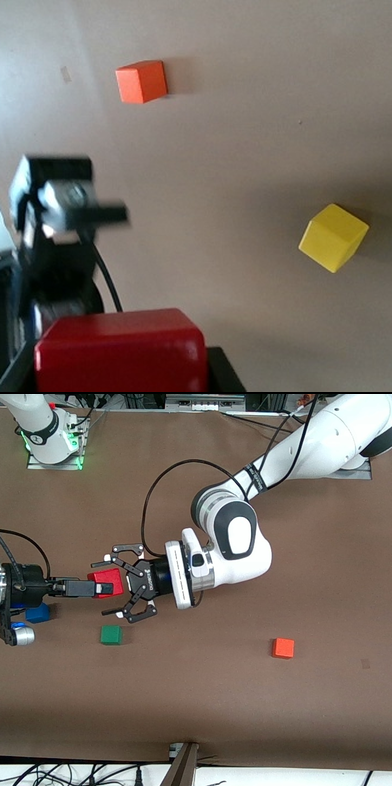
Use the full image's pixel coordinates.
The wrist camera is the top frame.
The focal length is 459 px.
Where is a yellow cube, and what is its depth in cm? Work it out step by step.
Position in the image: (335, 236)
Opposite edges: (316, 262), (348, 212)
Apparent size = √((348 - 316)² + (262 - 212)²) = 59 px
Real size ≈ 6.8 cm
Depth = focal length × real size / apparent size = 459 × 6.8 / 59 = 52.9 cm
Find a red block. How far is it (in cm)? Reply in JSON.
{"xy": [122, 382], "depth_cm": 13.3}
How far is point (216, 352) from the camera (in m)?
0.145
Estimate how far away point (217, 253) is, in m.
0.738
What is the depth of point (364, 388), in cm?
62.2
